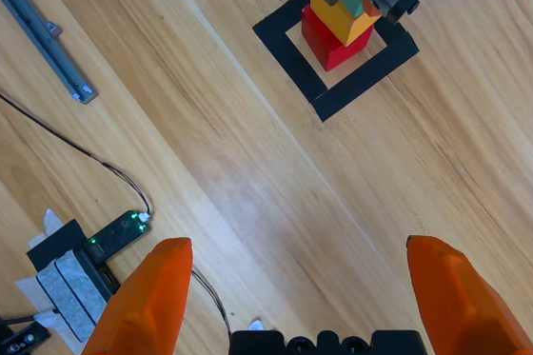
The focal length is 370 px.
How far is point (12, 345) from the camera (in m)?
0.326
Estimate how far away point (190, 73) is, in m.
0.323
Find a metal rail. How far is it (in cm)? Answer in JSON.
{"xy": [48, 45], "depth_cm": 31.0}
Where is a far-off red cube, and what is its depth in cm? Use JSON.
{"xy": [328, 45], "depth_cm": 28.0}
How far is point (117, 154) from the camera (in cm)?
32.8
